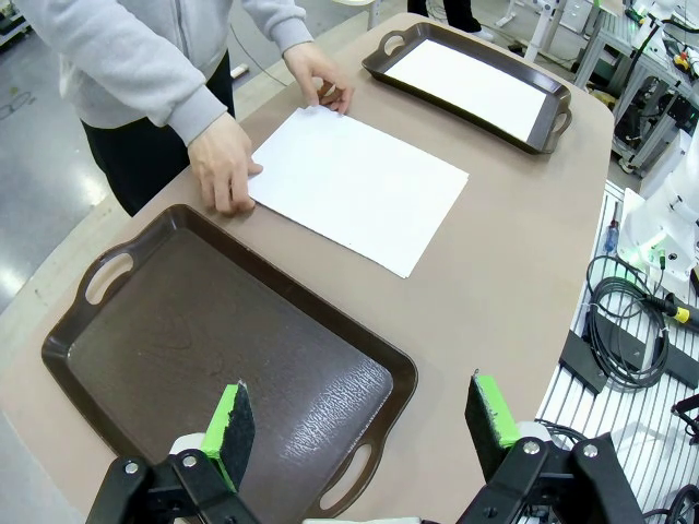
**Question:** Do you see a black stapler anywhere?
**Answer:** no

**Question:** Does this frame include the empty tray?
**Answer:** yes

**Question:** Point (114, 253) or point (193, 425), farther from camera?
**Answer:** point (114, 253)

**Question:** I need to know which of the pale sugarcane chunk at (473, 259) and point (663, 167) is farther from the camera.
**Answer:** not in view

